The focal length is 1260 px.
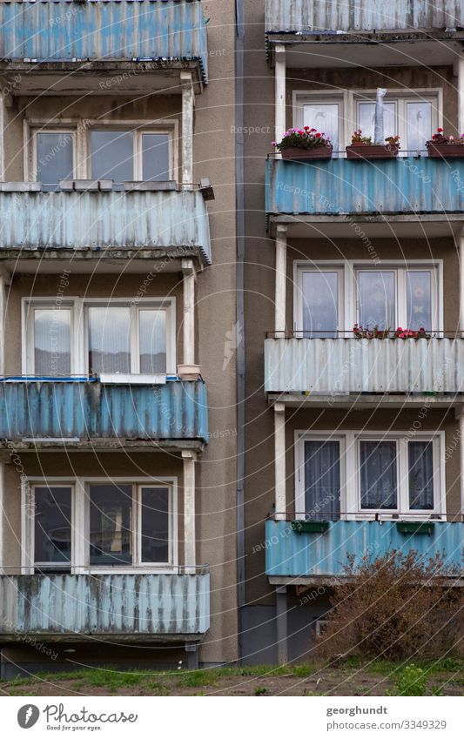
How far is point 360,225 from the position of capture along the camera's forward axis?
2661 cm

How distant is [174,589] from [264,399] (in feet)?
15.5

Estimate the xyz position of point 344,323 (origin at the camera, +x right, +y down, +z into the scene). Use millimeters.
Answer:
(2437, -1001, 27438)

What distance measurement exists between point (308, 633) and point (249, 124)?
10997 mm

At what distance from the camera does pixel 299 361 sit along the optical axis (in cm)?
2584

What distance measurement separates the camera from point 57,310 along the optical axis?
27.5m

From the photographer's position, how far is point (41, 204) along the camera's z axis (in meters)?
25.8

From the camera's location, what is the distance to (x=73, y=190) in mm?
25922

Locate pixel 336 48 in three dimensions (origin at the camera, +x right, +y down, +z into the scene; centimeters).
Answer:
(223, -686, 2702)

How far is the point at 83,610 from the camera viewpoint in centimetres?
2456

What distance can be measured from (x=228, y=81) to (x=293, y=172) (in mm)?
2949

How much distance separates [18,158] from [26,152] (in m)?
0.22

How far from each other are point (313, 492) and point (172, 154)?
799 centimetres

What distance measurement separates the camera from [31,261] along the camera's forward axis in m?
26.1

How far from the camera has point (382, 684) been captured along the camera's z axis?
68.0 ft

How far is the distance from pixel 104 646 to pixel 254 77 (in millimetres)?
12651

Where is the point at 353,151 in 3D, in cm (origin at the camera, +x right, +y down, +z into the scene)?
(252, -456, 2638)

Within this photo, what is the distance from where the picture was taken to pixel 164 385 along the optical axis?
25.3 meters
